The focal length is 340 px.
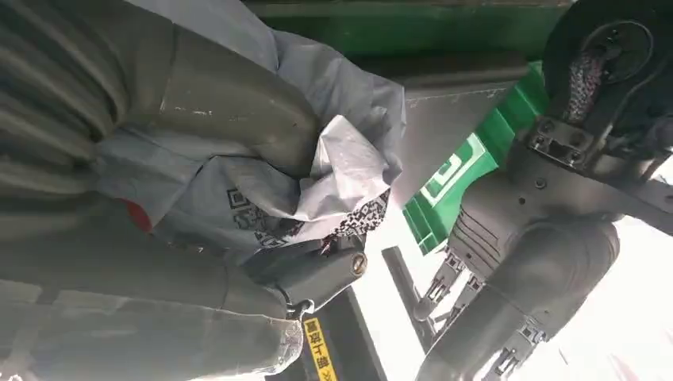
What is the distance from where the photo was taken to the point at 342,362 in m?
0.44

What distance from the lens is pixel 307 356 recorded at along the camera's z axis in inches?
17.22

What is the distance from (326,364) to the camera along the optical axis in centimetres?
43.7

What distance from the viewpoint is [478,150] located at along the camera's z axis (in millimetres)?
436

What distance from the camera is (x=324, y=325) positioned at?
18.13 inches

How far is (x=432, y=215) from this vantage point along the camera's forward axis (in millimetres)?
570

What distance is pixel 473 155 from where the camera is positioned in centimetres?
45.0

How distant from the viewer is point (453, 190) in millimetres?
514
